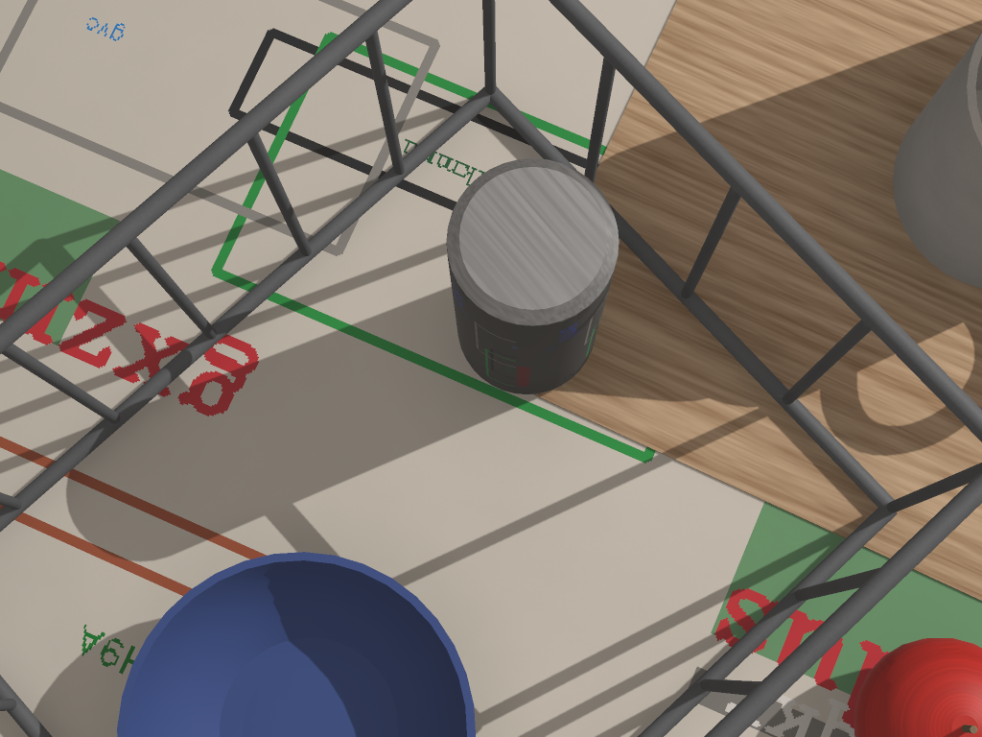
For pixel (787, 595) and the can at pixel (530, 273), which is farther from the camera?
A. pixel (787, 595) B. the can at pixel (530, 273)
Answer: A
Is pixel (74, 102) more remote from the camera than pixel (802, 243)?
A. Yes B. No
Answer: A
How far away does pixel (919, 186) sit from the point where this was shot?
A. 0.136 metres B. 0.286 metres C. 0.600 metres D. 0.065 metres
Answer: C
How much distance separates the camera from pixel (834, 679)?
A. 0.602 metres B. 0.287 metres
Answer: A
Is the gap between the camera and pixel (965, 378) smaller than 0.48 metres?
A. No B. Yes
Answer: A
In this picture, how far from the camera is pixel (443, 304)?
A. 0.295 metres B. 0.629 metres C. 0.918 metres D. 0.431 metres
Answer: B
